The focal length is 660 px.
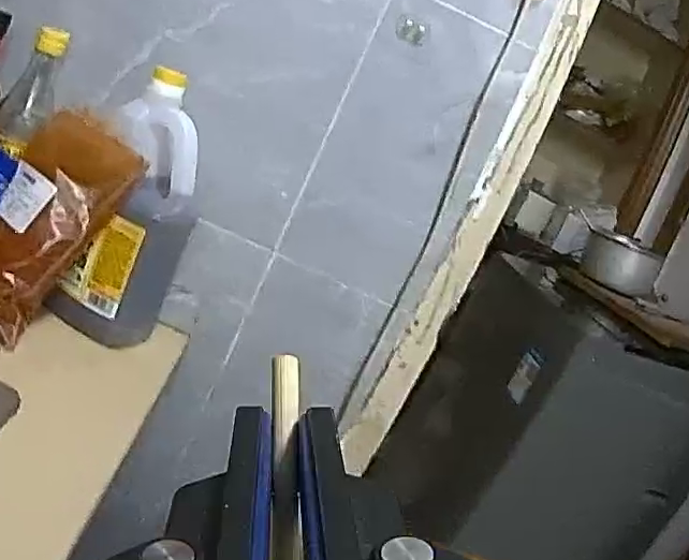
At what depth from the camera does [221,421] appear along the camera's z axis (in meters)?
0.719

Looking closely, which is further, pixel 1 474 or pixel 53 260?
pixel 53 260

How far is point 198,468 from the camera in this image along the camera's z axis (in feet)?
2.414

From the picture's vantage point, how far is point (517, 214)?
75.00 inches

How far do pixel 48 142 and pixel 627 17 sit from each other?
1.853 metres

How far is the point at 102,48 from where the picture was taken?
23.56 inches

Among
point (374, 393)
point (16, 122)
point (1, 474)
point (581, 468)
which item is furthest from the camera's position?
point (581, 468)

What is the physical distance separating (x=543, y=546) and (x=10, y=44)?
127.4 cm

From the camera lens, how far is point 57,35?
55.9 centimetres

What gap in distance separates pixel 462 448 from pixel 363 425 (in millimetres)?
679

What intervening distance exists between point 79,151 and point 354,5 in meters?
0.292

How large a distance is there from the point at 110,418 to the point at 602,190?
1.898 m

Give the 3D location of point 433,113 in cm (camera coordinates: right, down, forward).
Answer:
(8.9, -16.3, 63.1)

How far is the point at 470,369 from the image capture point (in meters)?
1.448

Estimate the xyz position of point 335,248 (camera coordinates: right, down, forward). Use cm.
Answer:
(-0.9, -3.2, 66.7)

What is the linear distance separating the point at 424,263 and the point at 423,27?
23.8 centimetres

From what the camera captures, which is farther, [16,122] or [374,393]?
[374,393]

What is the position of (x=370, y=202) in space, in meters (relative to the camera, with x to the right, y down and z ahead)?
(0.026, -0.077, 0.655)

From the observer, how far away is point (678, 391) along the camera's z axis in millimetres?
1149

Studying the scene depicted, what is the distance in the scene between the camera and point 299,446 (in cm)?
11.2

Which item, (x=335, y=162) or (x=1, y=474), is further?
(x=335, y=162)

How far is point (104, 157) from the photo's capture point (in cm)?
53.5

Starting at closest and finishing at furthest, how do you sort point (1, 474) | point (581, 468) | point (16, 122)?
point (1, 474) → point (16, 122) → point (581, 468)
